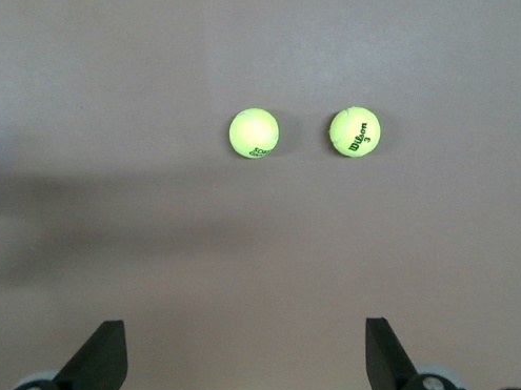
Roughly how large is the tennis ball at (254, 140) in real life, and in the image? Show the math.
Actual size ≈ 6.6 cm
Endpoints: (254, 108), (254, 158)
Size in the image = 158 - 108 = 50 px
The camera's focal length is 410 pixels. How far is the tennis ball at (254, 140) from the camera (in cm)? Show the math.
Distance from the camera = focal length · actual size / size in the image = 410 · 6.6 / 50 = 54.1 cm
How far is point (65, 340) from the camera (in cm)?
65.1
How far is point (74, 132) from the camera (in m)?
0.593
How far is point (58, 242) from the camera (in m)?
0.622
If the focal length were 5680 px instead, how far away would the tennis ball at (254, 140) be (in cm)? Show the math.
Distance from the camera = focal length · actual size / size in the image = 5680 · 6.6 / 50 = 749.8 cm
